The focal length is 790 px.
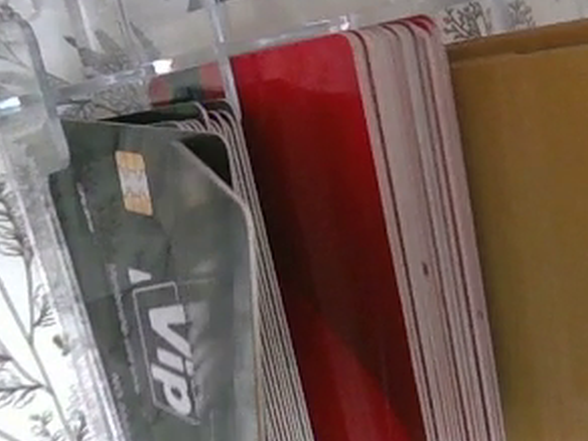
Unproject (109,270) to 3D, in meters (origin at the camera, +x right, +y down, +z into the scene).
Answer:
(-0.035, 0.010, 0.147)

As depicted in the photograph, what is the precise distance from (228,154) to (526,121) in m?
0.044

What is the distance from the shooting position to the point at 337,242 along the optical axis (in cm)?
12.6

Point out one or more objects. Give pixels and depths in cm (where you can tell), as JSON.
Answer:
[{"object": "clear rack", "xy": [39, 99]}, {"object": "black credit cards", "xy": [152, 321], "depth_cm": 13.9}]

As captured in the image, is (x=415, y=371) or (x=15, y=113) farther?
(x=15, y=113)

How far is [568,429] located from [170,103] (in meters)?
0.088

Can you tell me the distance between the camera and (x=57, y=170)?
0.156 m

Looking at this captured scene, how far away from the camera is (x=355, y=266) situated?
0.408 ft

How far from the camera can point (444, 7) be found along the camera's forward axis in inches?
8.41

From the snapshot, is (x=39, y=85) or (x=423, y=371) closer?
(x=423, y=371)

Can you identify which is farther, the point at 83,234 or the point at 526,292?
the point at 83,234

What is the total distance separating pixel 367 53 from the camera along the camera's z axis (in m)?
0.113

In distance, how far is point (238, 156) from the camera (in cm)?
12.5

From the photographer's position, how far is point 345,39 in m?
0.113

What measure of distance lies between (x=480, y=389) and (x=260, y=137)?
5.5cm

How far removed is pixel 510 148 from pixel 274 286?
1.75 inches

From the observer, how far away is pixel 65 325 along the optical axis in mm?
173

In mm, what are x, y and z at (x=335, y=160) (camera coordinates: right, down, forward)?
(6, -9, 121)
